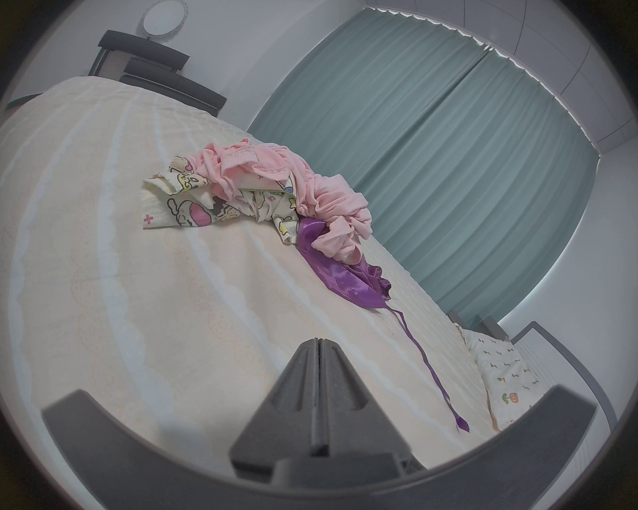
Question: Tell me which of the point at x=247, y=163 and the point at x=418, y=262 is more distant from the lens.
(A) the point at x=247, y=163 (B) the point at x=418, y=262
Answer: B

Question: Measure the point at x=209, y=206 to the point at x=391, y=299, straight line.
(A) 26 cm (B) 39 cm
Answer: B

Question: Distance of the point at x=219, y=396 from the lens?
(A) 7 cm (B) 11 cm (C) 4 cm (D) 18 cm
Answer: A

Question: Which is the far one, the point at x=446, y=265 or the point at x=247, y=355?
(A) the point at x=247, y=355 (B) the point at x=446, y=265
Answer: B

